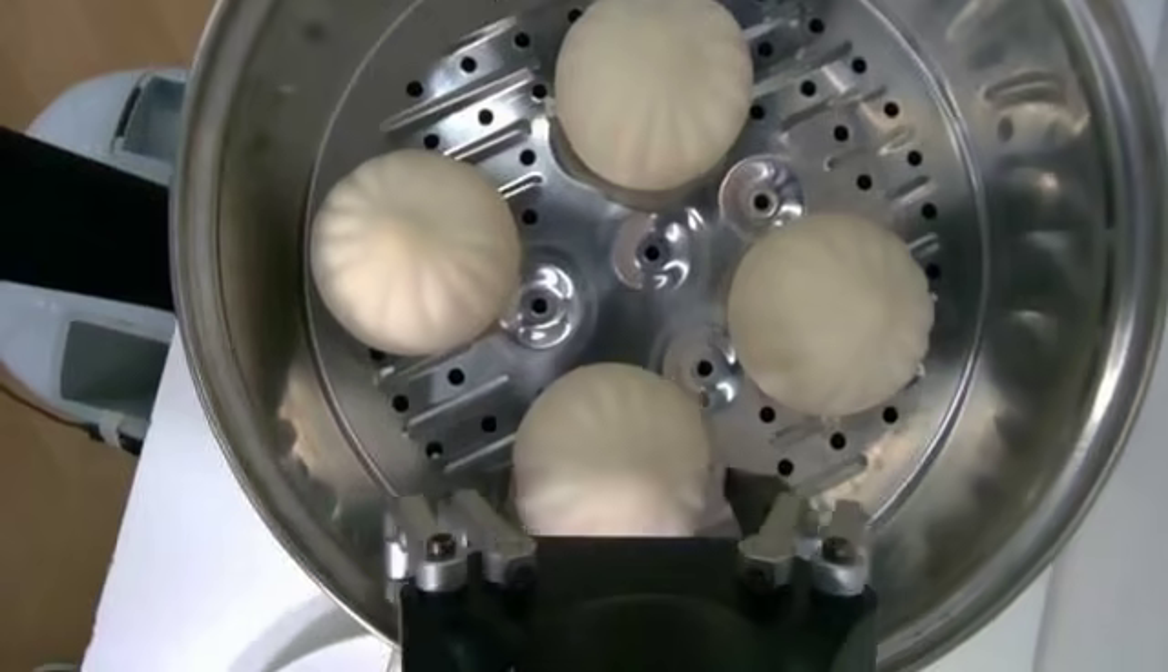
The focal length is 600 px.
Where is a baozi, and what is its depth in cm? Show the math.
Position in the image: (614, 448)
Edges: (513, 450), (712, 450)
Apparent span = 712 − 513 = 199 px
Physical span ≈ 7.8 cm
Distance from the camera = focal length × physical span ÷ apparent span = 600 × 7.8 ÷ 199 = 23.5 cm
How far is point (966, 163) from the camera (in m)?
0.240
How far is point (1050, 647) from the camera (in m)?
0.384
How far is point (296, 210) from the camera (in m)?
0.228
